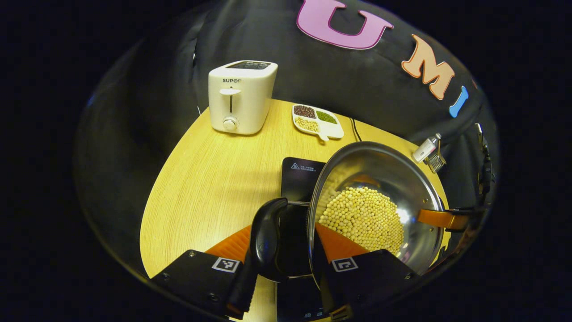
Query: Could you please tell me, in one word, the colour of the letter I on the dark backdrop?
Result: Blue
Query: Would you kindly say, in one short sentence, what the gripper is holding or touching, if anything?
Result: The gripper's fingers are around the black handle of the metal pot.
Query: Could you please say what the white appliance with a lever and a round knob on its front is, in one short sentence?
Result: It is a toaster.
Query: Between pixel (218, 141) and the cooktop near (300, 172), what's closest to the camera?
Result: The cooktop near (300, 172) is closer.
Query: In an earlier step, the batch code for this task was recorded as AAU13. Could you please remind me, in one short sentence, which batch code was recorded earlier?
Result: The batch code recorded earlier was AAU13.
